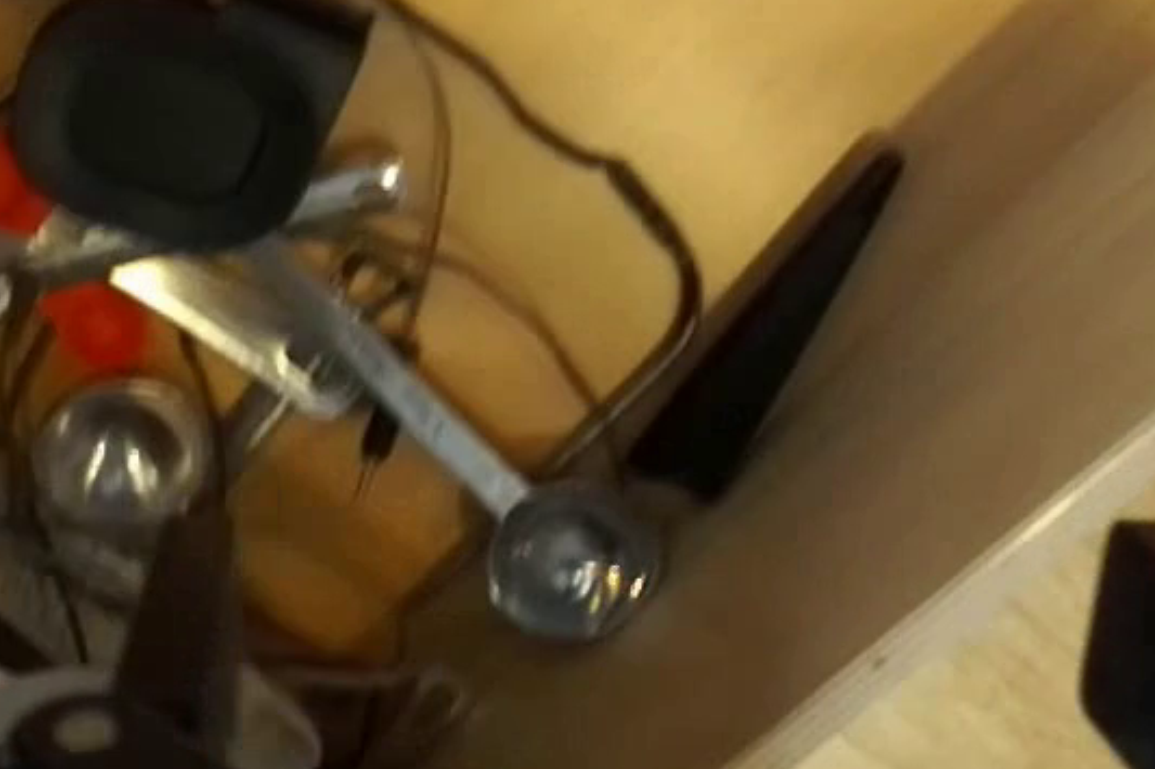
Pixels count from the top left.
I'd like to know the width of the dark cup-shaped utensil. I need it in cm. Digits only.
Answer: 6.0
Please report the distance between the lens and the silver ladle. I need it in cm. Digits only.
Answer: 37.3
